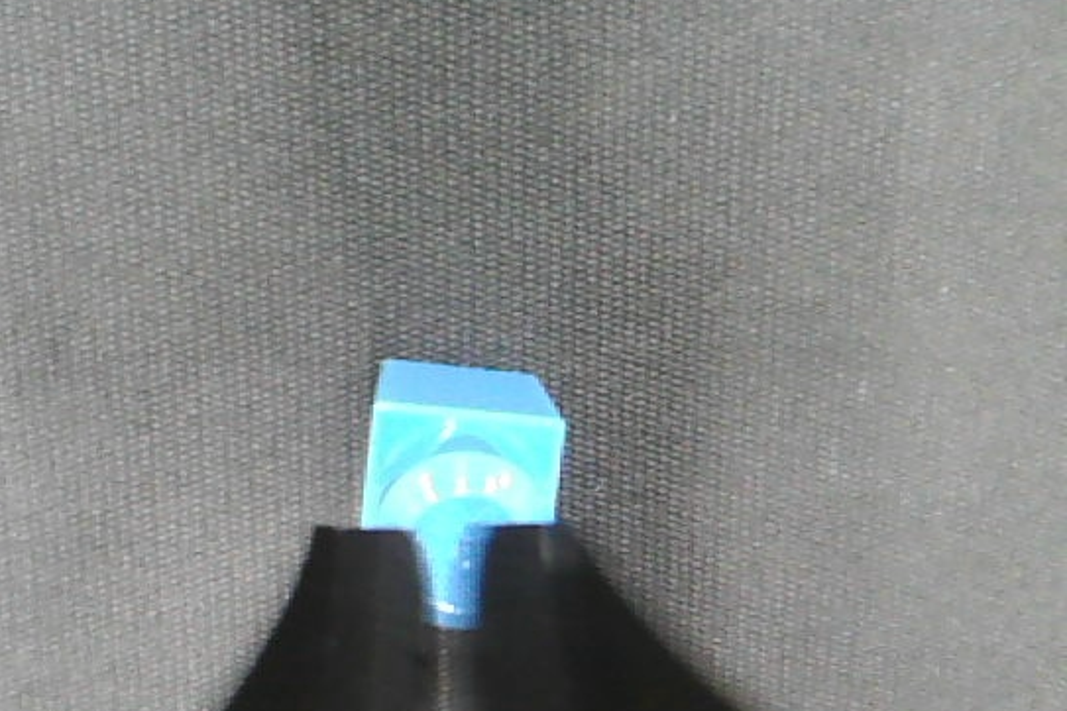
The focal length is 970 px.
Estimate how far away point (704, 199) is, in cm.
17.8
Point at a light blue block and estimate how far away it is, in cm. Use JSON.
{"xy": [466, 442], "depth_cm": 14.9}
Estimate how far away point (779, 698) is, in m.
0.194
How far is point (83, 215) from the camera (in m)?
0.177
